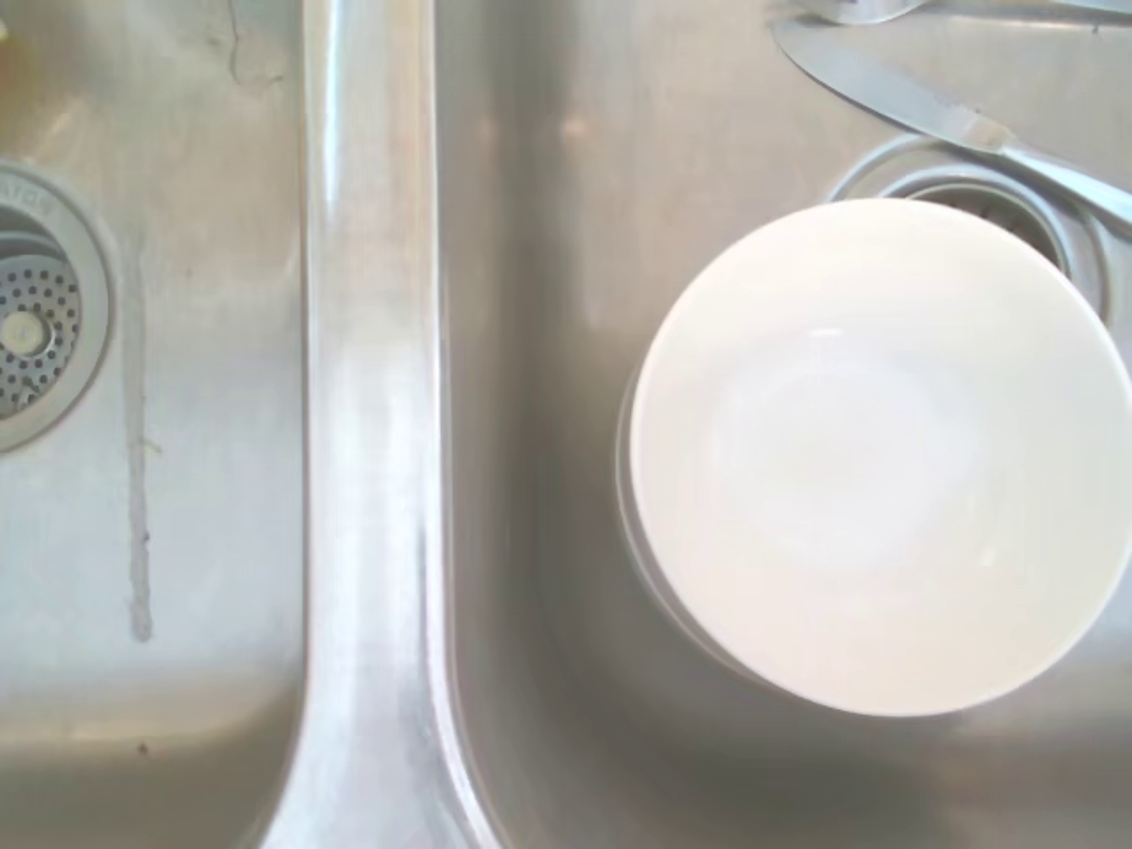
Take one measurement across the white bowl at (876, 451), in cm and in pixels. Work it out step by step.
Physical size ≈ 15.3 cm
Opposite edges: (878, 198), (878, 715)
Apparent size = 715 - 198 = 517 px
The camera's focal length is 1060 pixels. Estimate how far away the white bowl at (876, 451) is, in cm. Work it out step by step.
Distance = focal length × physical size / apparent size = 1060 × 15.3 / 517 = 31.4 cm
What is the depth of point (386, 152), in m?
0.226
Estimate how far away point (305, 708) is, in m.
0.216
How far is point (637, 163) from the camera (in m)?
0.425
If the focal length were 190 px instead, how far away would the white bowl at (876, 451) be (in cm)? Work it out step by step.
Distance = focal length × physical size / apparent size = 190 × 15.3 / 517 = 5.6 cm
